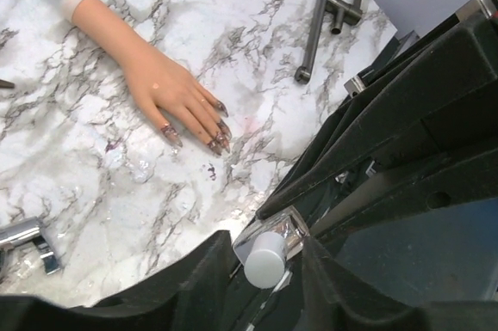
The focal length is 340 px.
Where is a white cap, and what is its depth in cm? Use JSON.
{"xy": [264, 263], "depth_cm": 12.5}
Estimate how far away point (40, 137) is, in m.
0.400
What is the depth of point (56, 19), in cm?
42.5
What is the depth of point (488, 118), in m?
0.129
